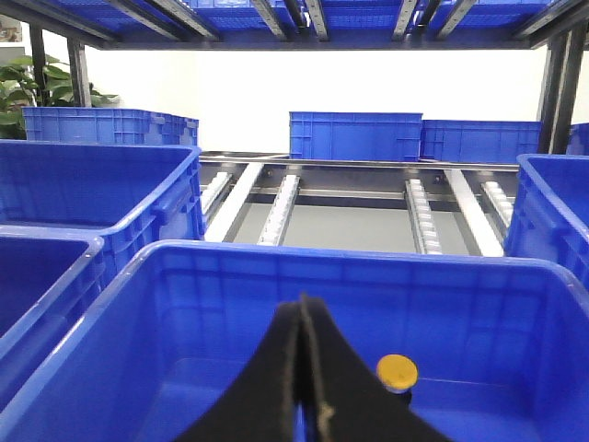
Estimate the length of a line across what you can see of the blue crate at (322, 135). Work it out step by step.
Physical span ≈ 41.3 cm
Edges: (290, 135), (418, 137)
Span in the image = √((418 - 290)² + (137 - 135)²) = 128 px
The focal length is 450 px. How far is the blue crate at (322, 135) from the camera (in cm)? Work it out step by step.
Distance = focal length × physical span / span in the image = 450 × 41.3 / 128 = 145.2 cm
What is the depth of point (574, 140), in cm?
178.9
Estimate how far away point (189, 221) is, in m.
0.76
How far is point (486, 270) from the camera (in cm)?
45.4
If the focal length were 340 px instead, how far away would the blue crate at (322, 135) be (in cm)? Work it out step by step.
Distance = focal length × physical span / span in the image = 340 × 41.3 / 128 = 109.7 cm
